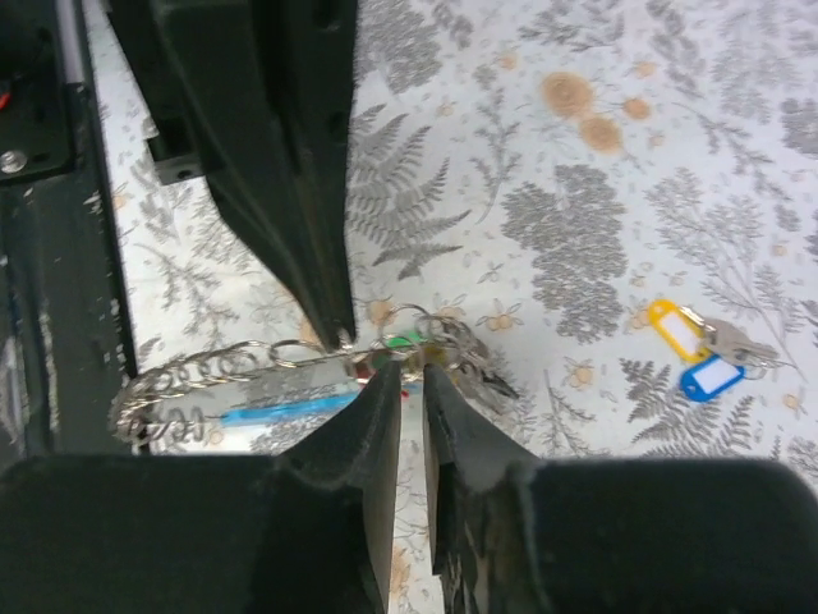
**Question:** As seen from the wrist camera, should the tag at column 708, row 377 be pushed left or right so that it lines up with the gripper?
[A] left
[B] right
**Answer:** A

**Question:** Which side of the jaws is the yellow-tagged key on in the picture, left or right?
[A] right
[B] left
**Answer:** A

